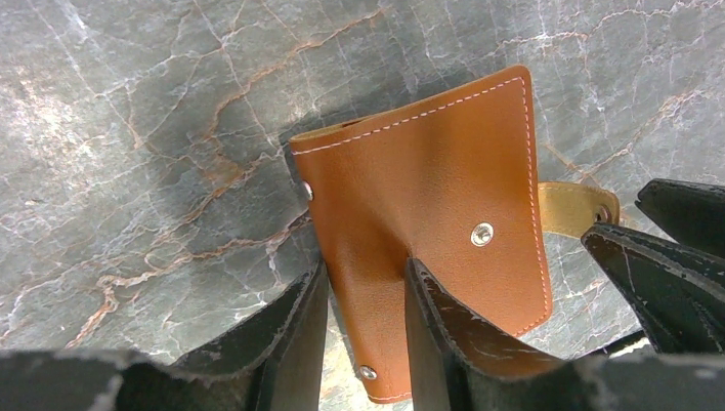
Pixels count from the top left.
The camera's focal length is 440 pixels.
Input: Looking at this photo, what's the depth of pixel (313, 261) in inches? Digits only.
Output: 5.9
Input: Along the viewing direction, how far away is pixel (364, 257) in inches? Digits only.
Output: 5.6
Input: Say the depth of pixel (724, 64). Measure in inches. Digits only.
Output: 7.8
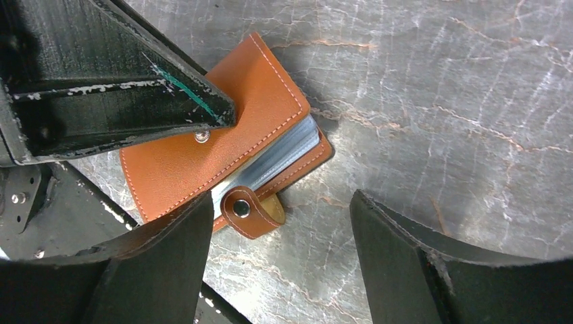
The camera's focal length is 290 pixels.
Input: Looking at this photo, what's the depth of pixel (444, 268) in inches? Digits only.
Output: 2.5
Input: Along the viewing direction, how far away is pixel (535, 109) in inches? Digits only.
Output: 4.9
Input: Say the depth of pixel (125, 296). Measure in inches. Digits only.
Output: 2.6
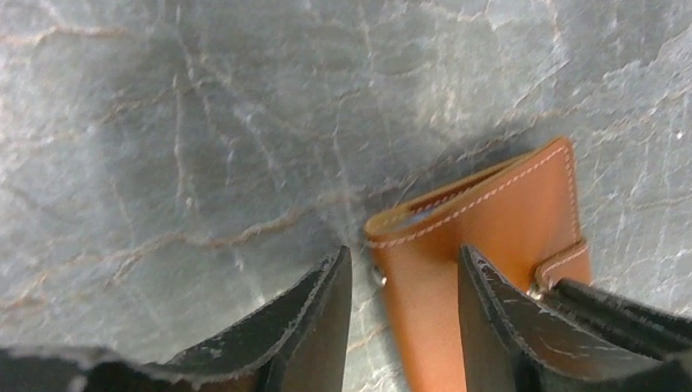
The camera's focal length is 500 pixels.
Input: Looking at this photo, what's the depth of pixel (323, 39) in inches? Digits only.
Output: 5.1
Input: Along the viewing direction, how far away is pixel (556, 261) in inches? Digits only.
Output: 6.6
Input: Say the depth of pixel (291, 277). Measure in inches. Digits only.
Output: 5.9
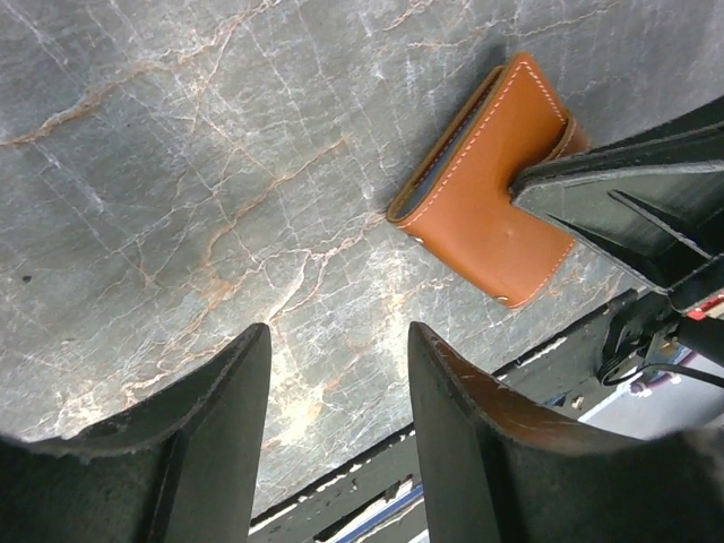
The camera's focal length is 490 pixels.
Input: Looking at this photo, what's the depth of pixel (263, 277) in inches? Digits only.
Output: 6.9
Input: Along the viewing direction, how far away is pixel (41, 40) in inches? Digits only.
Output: 4.3
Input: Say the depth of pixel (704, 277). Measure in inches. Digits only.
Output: 7.7
